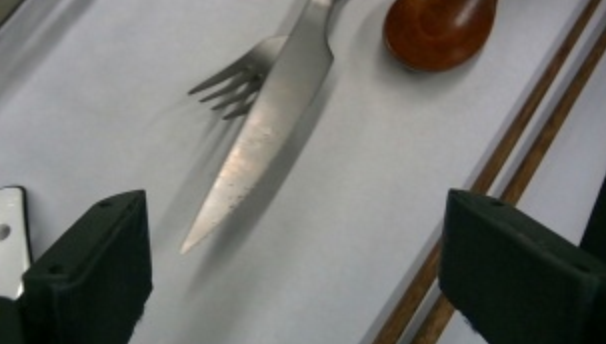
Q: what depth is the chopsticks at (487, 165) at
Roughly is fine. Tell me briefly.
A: About 19 cm from the camera.
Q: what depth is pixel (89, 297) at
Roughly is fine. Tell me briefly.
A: About 7 cm from the camera.
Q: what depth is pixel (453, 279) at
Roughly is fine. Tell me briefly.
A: About 10 cm from the camera.
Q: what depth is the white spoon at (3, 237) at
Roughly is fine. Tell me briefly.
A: About 14 cm from the camera.
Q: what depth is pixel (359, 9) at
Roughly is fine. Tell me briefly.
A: About 21 cm from the camera.
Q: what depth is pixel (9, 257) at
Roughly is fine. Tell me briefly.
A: About 14 cm from the camera.
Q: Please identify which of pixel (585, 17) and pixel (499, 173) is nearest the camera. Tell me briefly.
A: Pixel (499, 173) is closer.
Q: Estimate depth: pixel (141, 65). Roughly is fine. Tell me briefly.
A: Around 18 cm.
